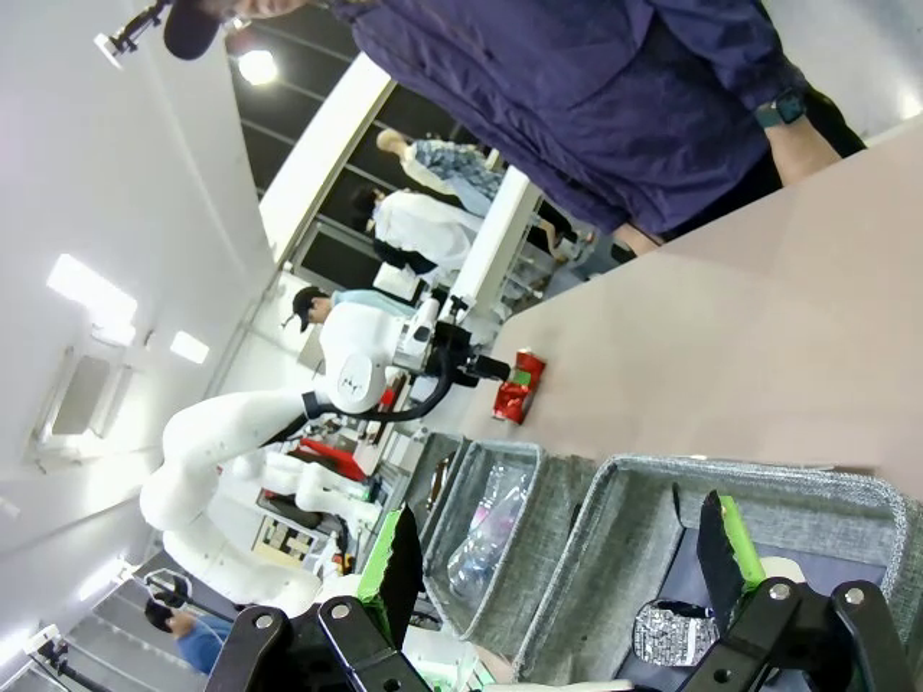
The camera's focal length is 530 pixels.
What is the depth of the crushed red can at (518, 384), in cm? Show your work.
Real size ≈ 11.7 cm
Edges: (505, 418), (531, 352)
Size in the image = sqrt((531 - 505)^2 + (418 - 352)^2) = 71 px
Depth = focal length * real size / size in the image = 530 * 11.7 / 71 = 87.3 cm
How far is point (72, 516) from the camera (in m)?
2.865
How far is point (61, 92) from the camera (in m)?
1.415
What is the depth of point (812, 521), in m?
0.269
